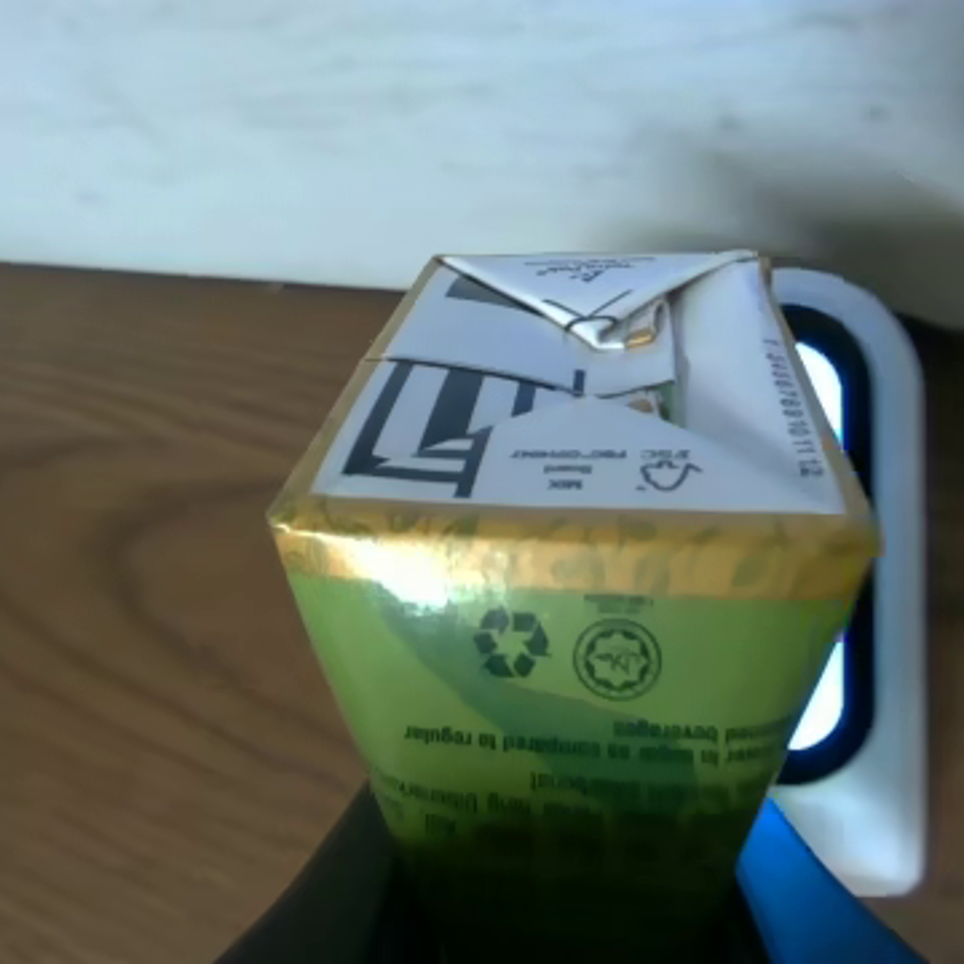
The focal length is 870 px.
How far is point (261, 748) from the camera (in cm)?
25.5
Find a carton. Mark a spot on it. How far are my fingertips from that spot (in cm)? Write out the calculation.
Where the fingertips would meet: pixel (533, 797), depth ~ 9.5 cm
Carton: pixel (577, 534), depth ~ 5.1 cm
Ahead = object depth - fingertip depth = 5.1 - 9.5 = -4.4 cm
Right of the fingertips ~ 0.3 cm
Down from the fingertips ~ -3.2 cm
Straight-line distance = sqrt(ahead**2 + right**2 + down**2) = sqrt((-4.4)**2 + 0.3**2 + (-3.2)**2) = 5.4 cm
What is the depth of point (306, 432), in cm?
28.7
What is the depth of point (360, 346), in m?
0.292
